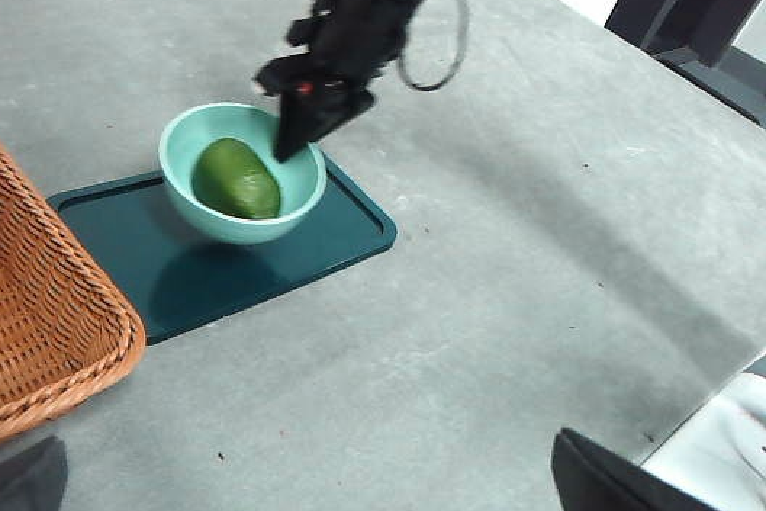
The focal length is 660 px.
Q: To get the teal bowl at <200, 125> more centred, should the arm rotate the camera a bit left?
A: yes
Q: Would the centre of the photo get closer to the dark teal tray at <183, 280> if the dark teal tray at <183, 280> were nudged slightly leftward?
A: no
